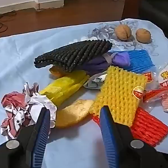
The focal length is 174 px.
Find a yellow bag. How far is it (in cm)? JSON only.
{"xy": [64, 88], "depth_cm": 23.3}
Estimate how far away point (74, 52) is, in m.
0.223
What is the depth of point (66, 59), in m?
0.209
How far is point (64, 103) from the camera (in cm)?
24.0
